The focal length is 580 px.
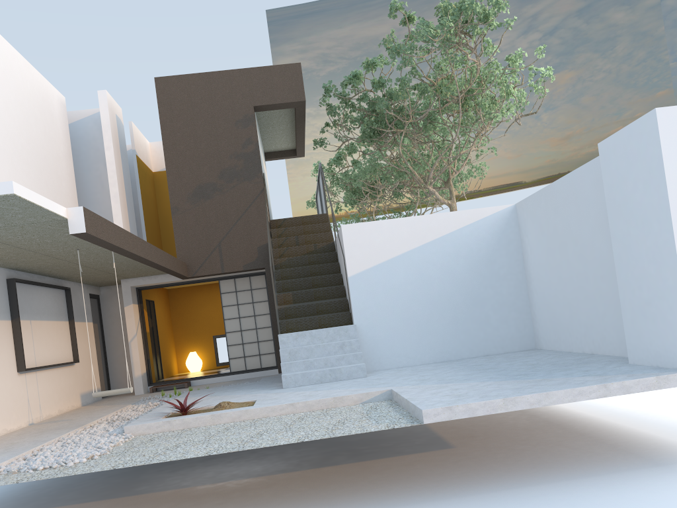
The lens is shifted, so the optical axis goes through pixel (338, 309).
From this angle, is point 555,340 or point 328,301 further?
point 328,301

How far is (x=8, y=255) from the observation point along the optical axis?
710 cm

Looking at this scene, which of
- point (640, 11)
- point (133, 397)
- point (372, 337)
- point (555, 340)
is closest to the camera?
point (555, 340)

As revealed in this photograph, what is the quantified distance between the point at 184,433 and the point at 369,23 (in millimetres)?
21336

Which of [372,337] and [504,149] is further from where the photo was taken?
[504,149]

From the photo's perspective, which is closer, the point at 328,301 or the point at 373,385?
the point at 373,385

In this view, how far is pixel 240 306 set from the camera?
37.9 feet

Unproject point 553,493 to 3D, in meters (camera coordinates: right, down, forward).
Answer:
(1.69, 1.44, 4.59)

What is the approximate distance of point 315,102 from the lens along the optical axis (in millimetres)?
23267

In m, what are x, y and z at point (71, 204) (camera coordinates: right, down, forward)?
(-4.93, -1.94, 10.79)

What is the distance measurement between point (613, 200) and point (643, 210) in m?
0.49

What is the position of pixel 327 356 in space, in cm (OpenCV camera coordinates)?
(-16, 67, 837)

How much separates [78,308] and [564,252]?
814 centimetres

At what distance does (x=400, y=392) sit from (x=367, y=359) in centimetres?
280

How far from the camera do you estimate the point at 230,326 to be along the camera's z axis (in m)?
11.5

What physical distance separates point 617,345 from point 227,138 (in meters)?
7.64

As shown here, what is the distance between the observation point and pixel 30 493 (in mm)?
6988

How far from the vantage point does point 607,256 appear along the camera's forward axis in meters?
6.55

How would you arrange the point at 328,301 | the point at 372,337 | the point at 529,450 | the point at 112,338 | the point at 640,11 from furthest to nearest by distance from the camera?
the point at 640,11, the point at 112,338, the point at 328,301, the point at 372,337, the point at 529,450

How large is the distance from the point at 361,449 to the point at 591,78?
719 inches

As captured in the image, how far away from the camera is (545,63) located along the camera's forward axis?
20836 mm

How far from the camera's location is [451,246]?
890cm

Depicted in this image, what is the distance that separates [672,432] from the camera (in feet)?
19.4
